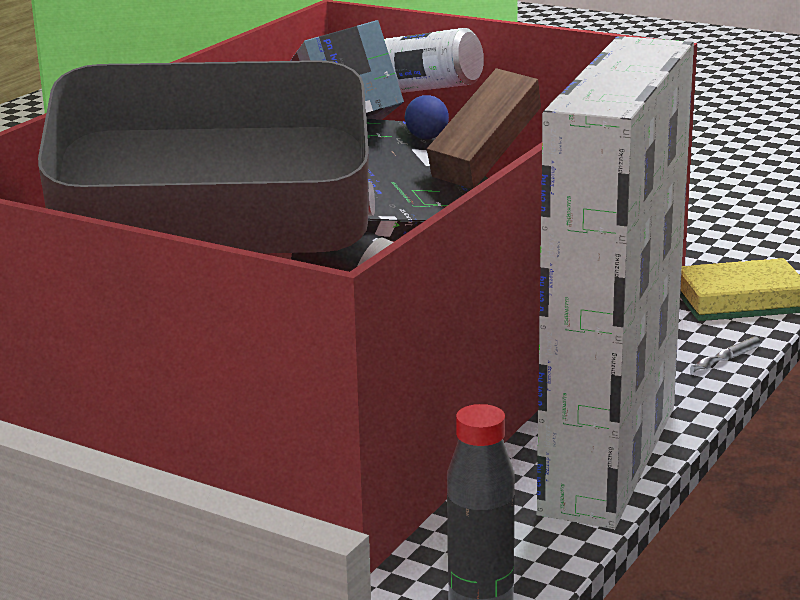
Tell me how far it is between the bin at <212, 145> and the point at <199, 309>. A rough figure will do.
about 0.3 meters
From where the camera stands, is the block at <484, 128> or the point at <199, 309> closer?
the point at <199, 309>
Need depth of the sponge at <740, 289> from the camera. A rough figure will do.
about 1.4 meters
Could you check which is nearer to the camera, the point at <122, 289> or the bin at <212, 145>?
the point at <122, 289>
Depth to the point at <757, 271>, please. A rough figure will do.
about 1.5 meters
